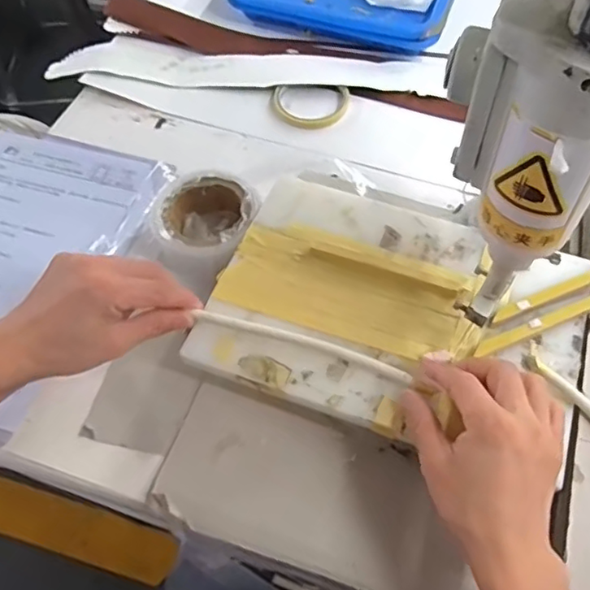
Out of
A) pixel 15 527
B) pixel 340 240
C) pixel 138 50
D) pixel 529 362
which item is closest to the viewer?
pixel 529 362

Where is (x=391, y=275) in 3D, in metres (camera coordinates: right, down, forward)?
(0.082, -0.016, 0.485)

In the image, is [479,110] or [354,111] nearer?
[479,110]

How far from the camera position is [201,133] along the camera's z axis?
655 mm

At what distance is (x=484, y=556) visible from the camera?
13.73 inches

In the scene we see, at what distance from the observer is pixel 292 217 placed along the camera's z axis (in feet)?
1.714

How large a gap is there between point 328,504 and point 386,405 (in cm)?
9.4

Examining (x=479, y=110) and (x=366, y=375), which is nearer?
(x=479, y=110)

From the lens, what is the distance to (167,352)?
0.530 meters

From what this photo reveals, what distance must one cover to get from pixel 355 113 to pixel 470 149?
14.73 inches

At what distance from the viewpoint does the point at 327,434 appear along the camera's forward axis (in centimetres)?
48.9

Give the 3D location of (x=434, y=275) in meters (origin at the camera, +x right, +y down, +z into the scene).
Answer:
(0.118, -0.017, 0.481)

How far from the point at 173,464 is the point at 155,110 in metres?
0.404

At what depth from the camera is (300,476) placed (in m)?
0.471

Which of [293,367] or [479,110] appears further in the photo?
[293,367]

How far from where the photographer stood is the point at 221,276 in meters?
0.500

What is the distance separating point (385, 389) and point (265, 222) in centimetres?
18.6

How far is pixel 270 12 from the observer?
0.730 m

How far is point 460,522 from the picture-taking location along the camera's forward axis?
35.9cm

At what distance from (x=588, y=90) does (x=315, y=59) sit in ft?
1.690

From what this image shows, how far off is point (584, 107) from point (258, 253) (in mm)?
318

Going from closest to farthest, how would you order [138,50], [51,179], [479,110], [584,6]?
[584,6]
[479,110]
[51,179]
[138,50]

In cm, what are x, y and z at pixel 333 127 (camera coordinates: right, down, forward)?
(4.5, -19.2, 65.6)
